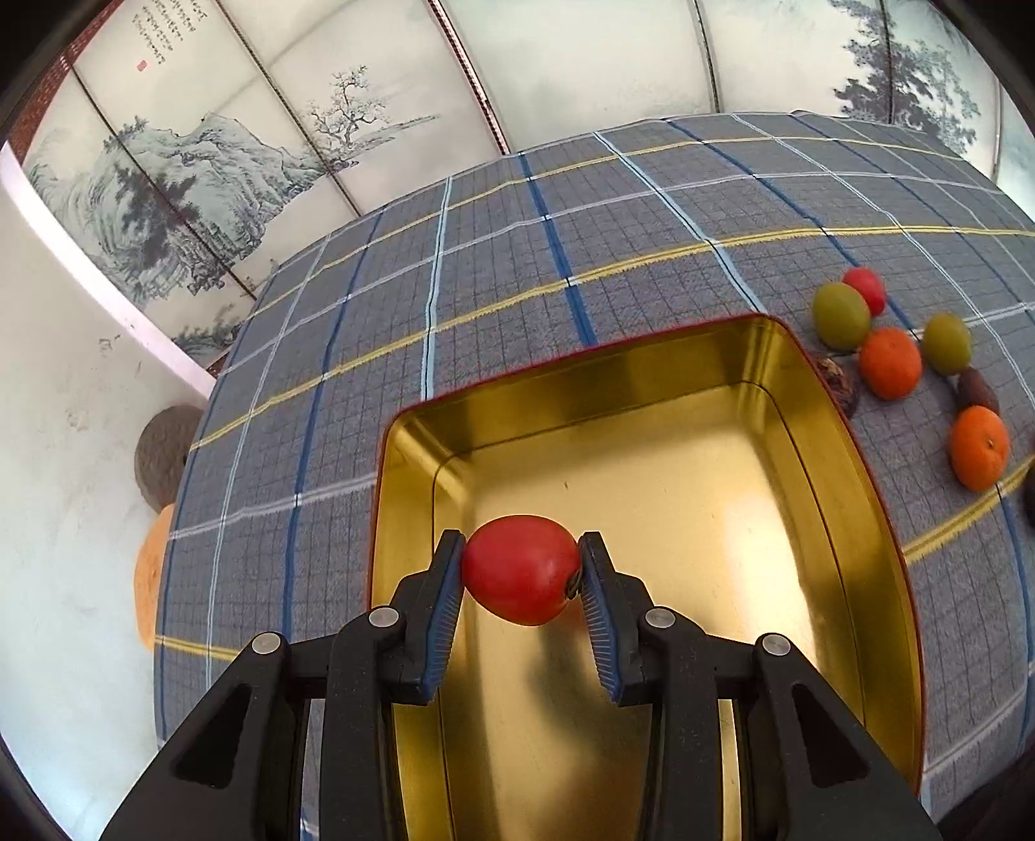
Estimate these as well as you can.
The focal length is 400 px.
> Would pushing the red fruit at (522,565) toward the dark purple fruit at (839,381) send it rightward in this image?
yes
> Which way could the dark purple fruit at (839,381) slide in the image and risk hitting the red fruit at (522,565), left or right?
left
